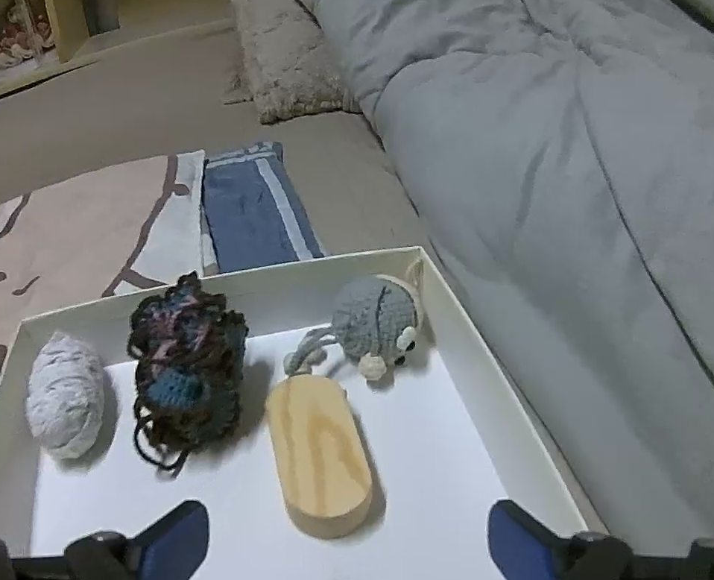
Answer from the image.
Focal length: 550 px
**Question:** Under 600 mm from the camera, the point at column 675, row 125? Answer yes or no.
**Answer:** yes

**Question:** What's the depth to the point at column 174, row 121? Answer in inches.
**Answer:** 28

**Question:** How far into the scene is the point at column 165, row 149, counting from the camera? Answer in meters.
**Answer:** 0.64

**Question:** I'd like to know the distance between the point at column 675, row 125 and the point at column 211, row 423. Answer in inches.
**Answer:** 13

